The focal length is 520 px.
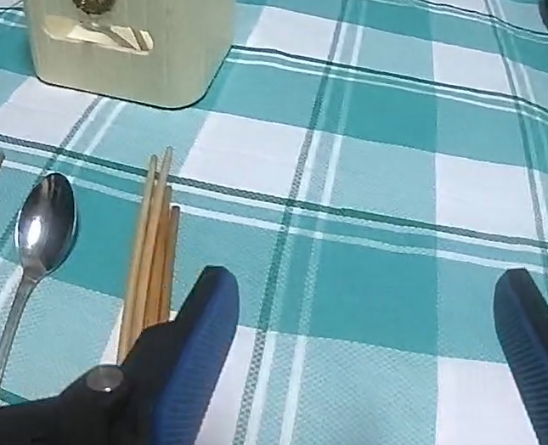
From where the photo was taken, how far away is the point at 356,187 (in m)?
0.360

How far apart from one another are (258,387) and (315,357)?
0.117 ft

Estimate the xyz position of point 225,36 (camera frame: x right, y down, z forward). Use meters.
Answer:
(-0.044, -0.156, 0.425)

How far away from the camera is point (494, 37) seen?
515 millimetres

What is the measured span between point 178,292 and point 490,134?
282 millimetres

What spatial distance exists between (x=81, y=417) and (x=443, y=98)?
0.419 meters

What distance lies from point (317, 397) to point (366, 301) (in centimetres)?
6.8

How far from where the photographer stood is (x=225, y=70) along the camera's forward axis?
1.428 ft

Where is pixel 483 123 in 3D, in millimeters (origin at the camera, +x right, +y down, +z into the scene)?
(178, -82, 413)

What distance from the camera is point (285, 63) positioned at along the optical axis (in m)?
0.448

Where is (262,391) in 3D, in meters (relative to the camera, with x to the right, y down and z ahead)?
(-0.008, 0.089, 0.263)

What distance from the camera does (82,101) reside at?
39.4cm

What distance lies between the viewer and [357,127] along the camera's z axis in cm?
39.9

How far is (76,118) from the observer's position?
1.251 ft

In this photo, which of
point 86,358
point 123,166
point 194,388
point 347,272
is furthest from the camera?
point 123,166

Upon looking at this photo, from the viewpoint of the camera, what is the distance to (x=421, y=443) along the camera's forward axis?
0.247 metres

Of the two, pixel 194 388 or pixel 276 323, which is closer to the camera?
pixel 194 388

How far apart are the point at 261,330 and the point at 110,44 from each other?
23.3cm

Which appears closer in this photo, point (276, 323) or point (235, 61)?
point (276, 323)

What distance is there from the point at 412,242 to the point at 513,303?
0.760 ft

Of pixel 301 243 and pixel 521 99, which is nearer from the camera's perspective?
pixel 301 243

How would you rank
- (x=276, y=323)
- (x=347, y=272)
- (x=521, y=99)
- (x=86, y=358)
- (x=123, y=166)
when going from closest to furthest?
(x=86, y=358) → (x=276, y=323) → (x=347, y=272) → (x=123, y=166) → (x=521, y=99)

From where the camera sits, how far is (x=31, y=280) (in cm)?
28.9
